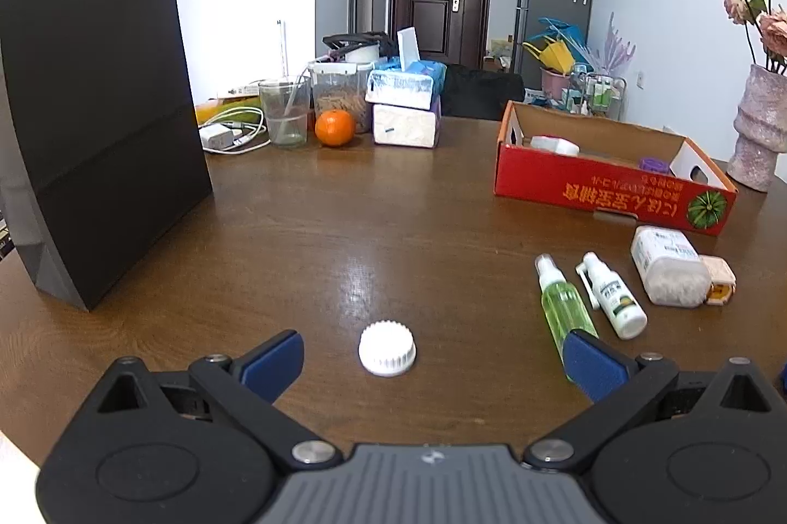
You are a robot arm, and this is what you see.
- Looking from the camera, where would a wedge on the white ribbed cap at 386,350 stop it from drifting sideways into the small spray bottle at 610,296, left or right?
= right
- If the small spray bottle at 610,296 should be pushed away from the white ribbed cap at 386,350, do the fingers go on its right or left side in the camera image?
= left
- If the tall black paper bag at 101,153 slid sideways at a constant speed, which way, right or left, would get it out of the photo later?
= right
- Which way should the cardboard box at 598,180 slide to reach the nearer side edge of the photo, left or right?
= right
